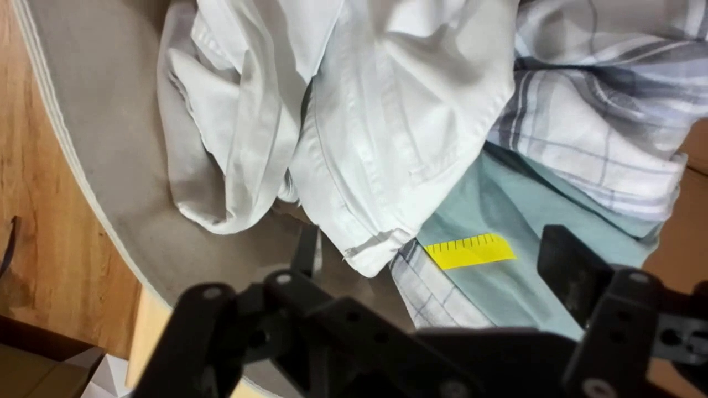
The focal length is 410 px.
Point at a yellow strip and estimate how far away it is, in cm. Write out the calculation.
Position in the image: (470, 251)
Edges: (466, 238), (471, 265)
Span in the image = sqrt((471 - 466)**2 + (265 - 238)**2) = 27 px
Physical span ~ 1.9 cm
Depth = focal length * physical span / span in the image = 410 * 1.9 / 27 = 28.9 cm
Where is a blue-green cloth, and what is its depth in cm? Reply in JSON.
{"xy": [511, 201], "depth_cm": 24.7}
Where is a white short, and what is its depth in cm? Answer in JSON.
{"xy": [387, 121], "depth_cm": 25.4}
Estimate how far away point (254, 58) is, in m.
0.24
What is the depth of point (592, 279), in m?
0.13
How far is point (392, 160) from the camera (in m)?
0.26
